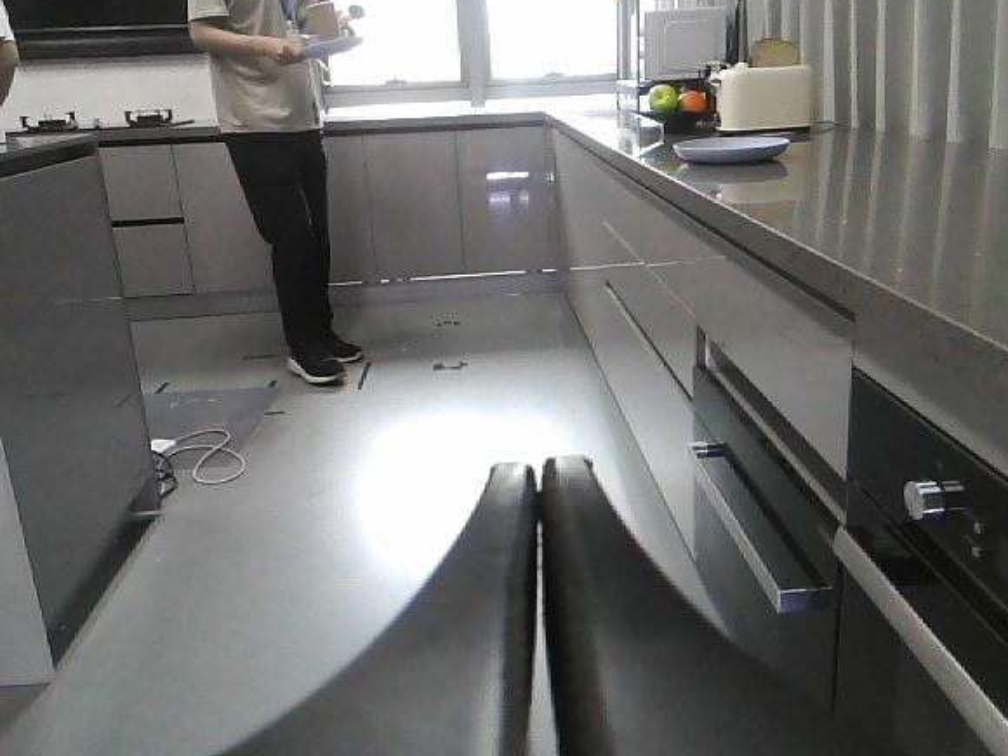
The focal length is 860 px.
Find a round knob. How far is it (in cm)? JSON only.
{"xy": [928, 499], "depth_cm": 68.1}
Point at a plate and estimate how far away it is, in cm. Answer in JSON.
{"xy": [723, 148], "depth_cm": 160.8}
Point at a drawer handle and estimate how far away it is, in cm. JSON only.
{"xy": [789, 583], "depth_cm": 103.1}
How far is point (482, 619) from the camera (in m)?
0.077
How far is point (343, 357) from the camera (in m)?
3.212
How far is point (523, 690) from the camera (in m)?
0.075
